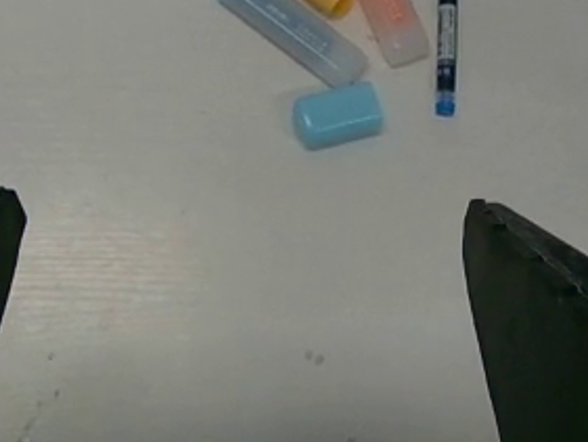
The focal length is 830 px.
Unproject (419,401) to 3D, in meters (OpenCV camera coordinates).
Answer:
(0.057, 0.081, 0.390)

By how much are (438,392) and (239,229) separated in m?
0.12

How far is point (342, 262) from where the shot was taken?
15.52 inches

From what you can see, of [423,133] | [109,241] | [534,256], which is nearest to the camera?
[534,256]

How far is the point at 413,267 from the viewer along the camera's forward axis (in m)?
0.40

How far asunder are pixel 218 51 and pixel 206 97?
2.5 cm

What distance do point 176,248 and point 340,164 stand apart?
3.47 inches

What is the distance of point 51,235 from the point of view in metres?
0.38

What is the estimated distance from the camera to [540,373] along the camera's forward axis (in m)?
0.11

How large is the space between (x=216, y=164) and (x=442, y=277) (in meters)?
0.12

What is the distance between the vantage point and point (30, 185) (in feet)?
1.24

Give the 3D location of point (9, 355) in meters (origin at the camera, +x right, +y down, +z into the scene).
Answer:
(-0.125, 0.058, 0.365)

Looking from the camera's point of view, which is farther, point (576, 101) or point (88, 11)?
point (576, 101)

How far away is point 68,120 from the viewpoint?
1.260 feet

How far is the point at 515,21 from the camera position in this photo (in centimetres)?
42.7

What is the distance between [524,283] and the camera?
116 millimetres

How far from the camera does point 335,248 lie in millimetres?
395

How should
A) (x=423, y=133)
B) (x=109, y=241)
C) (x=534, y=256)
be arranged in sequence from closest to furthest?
(x=534, y=256), (x=109, y=241), (x=423, y=133)

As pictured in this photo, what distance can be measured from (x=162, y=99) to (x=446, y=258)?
15.7cm

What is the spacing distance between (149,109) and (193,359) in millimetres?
118

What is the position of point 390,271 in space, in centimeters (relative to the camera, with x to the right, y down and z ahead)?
(4.5, 2.3, 39.7)

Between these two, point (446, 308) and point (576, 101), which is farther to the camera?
point (576, 101)
